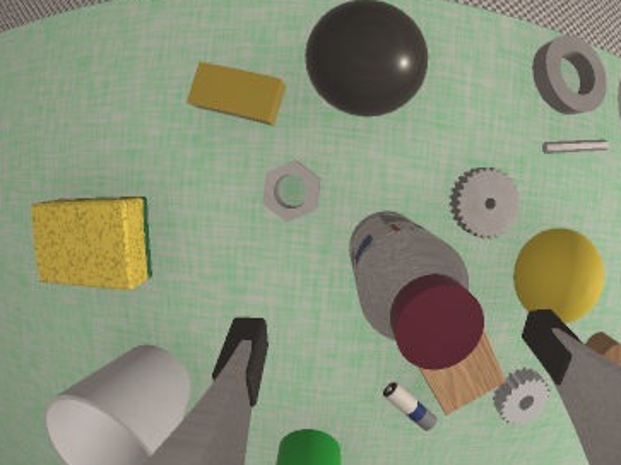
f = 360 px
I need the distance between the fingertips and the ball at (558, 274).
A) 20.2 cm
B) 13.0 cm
B) 13.0 cm
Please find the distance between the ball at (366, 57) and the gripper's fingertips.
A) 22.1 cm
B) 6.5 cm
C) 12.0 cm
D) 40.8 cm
C) 12.0 cm
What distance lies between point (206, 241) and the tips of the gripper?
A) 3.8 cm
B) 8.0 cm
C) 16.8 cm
C) 16.8 cm
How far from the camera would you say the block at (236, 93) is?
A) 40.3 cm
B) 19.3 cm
B) 19.3 cm
